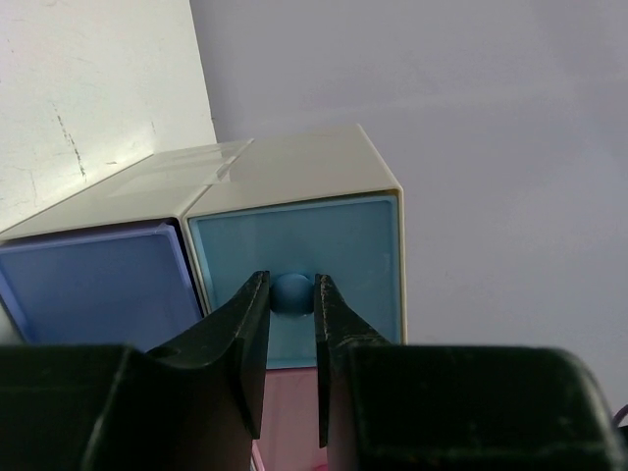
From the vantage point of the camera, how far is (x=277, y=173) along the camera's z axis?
0.18m

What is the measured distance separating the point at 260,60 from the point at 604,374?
0.70 metres

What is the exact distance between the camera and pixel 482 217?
1.779 ft

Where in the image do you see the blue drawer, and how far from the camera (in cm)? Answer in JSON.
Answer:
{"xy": [342, 245], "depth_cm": 14.2}

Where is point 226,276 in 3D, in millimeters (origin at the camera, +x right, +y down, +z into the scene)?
(-31, 14, 148)

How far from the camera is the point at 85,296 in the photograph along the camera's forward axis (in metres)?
0.15

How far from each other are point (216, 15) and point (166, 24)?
140 mm

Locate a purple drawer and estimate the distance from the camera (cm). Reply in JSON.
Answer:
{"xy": [87, 295], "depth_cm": 14.8}

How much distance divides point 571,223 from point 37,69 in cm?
61.3

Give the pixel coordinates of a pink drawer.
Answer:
(285,411)

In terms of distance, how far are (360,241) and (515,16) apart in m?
0.48

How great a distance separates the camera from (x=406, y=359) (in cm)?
3.3

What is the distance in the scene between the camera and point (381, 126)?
511 millimetres

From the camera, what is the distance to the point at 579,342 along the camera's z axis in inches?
23.07

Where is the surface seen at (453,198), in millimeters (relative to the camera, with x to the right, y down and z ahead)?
(205, -56, 536)

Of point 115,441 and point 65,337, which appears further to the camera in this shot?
point 65,337

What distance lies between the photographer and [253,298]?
112 mm

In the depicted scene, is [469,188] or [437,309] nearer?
[469,188]

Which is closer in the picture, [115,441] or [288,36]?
[115,441]

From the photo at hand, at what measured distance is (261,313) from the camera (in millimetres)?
111
